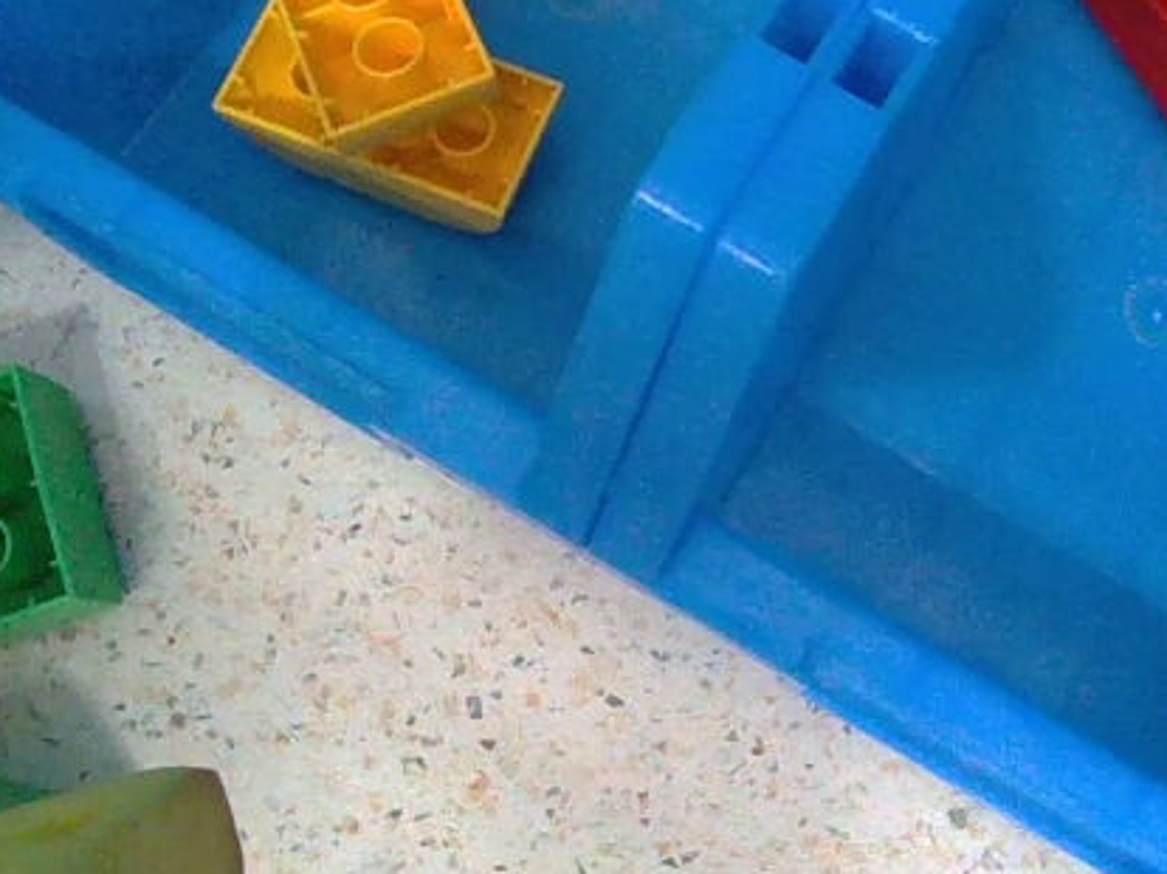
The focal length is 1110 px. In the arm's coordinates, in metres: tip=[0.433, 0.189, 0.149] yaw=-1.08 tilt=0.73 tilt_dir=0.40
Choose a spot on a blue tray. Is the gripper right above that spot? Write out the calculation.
Blue tray: at (677, 435)
Where the gripper would land: (692, 761)
Offset right in the image ≈ -0.005 m
Offset up in the image ≈ 0.046 m
Image right, in the arm's axes = (cos(yaw), sin(yaw)) = (cos(-1.08), sin(-1.08)) = (0.471, -0.882)
Image up, in the arm's axes = (-sin(yaw), cos(yaw)) = (0.882, 0.471)
Move = offset right · image right + offset up · image up = -0.005 · (0.471, -0.882) + 0.046 · (0.882, 0.471) = (0.038, 0.026) m
Goal = tip + move = (0.433, 0.189) + (0.038, 0.026) = (0.471, 0.215) m
Distance to move = √(0.038² + 0.026²) = 0.046 m
Lined up (within 0.02 m)? 0.046 ≥ 0.02, so no
